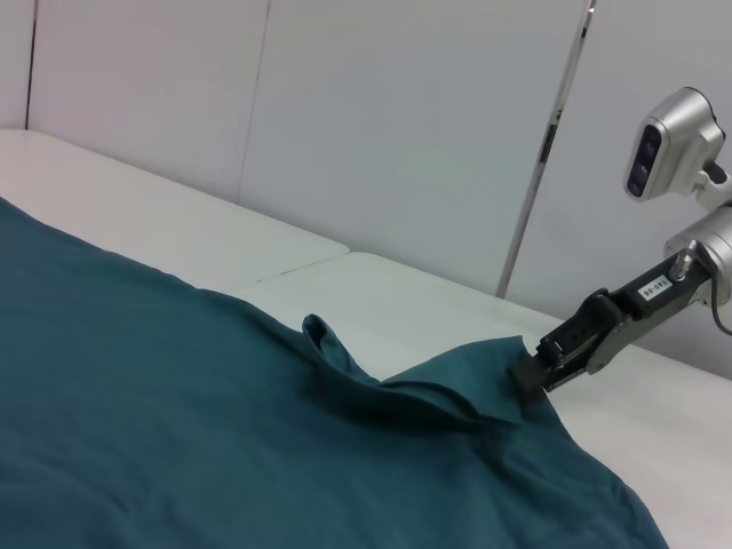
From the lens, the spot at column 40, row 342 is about 46cm away.
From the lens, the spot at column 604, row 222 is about 74cm away.
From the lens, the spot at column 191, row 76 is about 93cm away.
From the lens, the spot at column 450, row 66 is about 77cm away.
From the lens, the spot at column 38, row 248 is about 61cm away.
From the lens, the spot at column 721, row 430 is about 58cm away.
